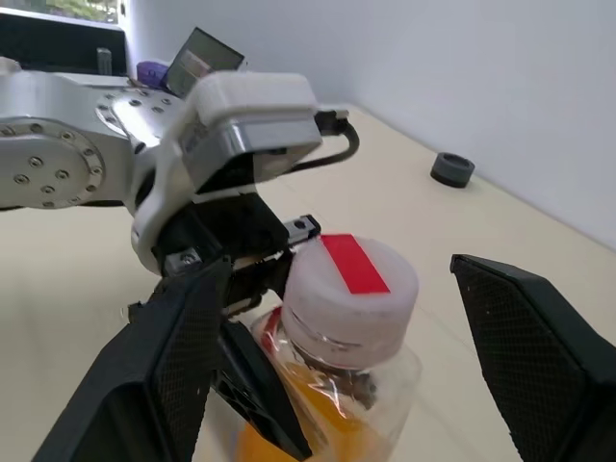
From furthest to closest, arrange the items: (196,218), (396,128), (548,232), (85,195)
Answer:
(396,128), (548,232), (85,195), (196,218)

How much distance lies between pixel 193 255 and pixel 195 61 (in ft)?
2.80

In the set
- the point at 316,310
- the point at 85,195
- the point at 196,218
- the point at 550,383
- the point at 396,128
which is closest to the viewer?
the point at 550,383

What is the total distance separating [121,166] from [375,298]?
15.5 centimetres

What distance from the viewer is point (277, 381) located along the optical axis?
0.12 metres

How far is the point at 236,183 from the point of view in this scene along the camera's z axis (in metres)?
0.16

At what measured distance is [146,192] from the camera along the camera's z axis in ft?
0.62

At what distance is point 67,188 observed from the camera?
0.19 metres

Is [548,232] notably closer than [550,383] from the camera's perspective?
No

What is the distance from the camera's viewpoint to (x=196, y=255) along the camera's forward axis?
151mm

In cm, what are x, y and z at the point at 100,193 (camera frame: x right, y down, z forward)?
(-10.8, -2.0, 20.0)

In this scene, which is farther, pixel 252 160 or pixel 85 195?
pixel 85 195

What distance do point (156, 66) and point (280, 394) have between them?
90.0 cm

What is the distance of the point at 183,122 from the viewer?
5.06 inches

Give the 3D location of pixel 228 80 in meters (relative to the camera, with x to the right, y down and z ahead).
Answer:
(-0.023, -0.047, 0.116)

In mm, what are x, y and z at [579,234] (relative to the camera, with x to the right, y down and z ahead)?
(415, 4, 559)

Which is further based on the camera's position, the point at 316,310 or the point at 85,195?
the point at 85,195

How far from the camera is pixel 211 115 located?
0.376 ft

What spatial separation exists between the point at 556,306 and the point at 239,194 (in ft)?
0.43

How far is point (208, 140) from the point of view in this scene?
121 mm

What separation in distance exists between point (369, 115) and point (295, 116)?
727 millimetres

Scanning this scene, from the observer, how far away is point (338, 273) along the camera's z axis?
10.7 cm

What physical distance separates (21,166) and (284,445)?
0.534ft
